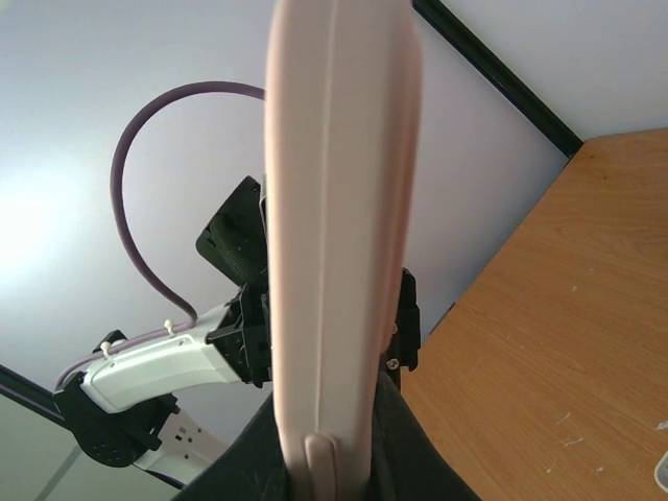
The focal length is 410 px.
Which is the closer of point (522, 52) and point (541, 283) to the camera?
point (541, 283)

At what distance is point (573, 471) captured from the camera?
1.347 ft

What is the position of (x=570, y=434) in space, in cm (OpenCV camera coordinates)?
(25.6, 20.1, 43.7)

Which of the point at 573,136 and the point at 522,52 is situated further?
the point at 573,136

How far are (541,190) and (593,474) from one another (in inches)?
23.49

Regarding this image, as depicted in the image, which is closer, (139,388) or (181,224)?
(139,388)

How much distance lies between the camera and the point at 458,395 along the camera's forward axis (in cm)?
62.0

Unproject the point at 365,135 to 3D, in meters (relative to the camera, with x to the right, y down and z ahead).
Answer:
(0.003, -0.012, 0.044)

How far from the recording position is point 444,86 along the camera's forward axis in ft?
2.576

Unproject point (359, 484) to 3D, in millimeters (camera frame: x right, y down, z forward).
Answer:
(4, 37, 63)

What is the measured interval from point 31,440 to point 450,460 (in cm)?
82.0

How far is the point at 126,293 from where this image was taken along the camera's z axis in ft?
2.478

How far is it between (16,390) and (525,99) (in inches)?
43.99

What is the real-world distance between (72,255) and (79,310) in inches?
4.11

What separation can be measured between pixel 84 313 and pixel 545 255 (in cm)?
81.9

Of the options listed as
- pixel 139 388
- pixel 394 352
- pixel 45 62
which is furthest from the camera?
pixel 45 62

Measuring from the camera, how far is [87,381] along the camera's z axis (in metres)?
0.409

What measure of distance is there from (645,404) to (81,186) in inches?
33.54

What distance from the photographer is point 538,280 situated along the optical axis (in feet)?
2.080

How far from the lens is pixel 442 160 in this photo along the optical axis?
2.659 ft

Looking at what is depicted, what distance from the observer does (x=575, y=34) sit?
58.6 centimetres

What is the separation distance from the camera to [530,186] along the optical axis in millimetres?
844

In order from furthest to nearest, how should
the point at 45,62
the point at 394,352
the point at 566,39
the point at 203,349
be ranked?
1. the point at 45,62
2. the point at 566,39
3. the point at 203,349
4. the point at 394,352
